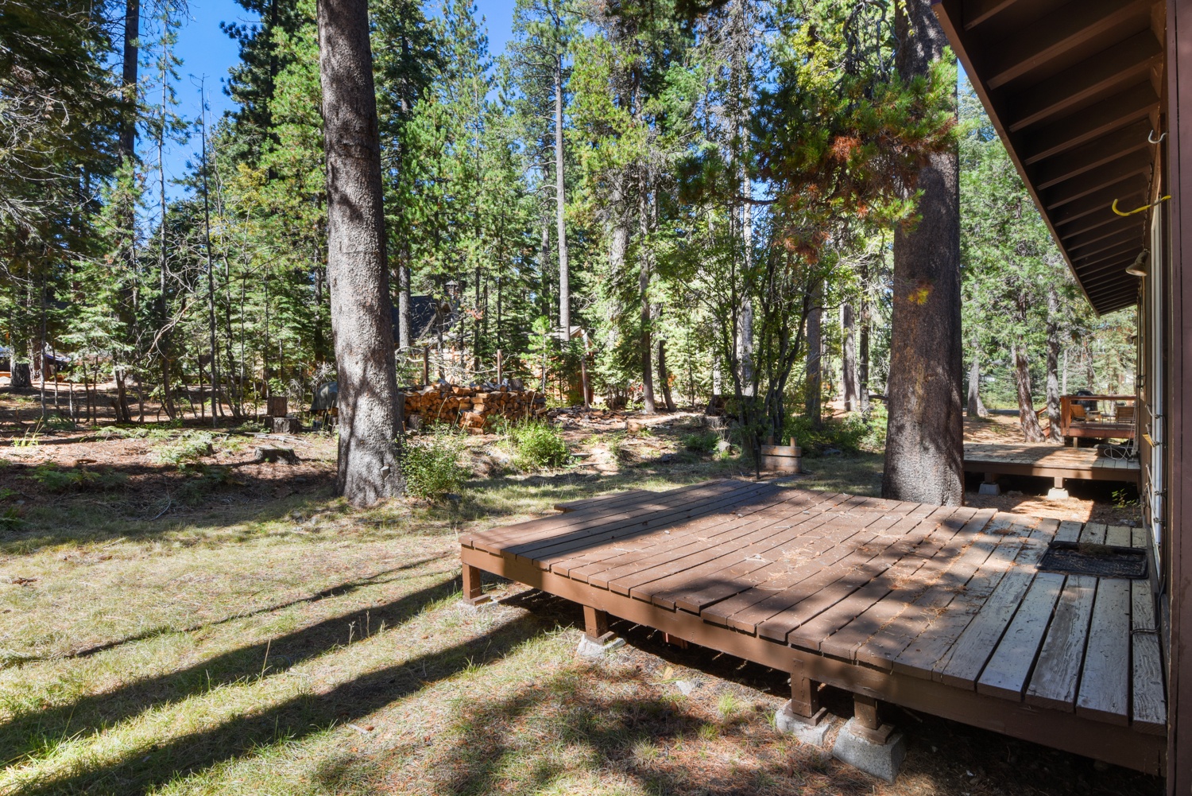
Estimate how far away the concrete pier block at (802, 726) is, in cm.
245.7
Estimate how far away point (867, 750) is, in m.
2.27
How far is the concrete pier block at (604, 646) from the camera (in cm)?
320.9
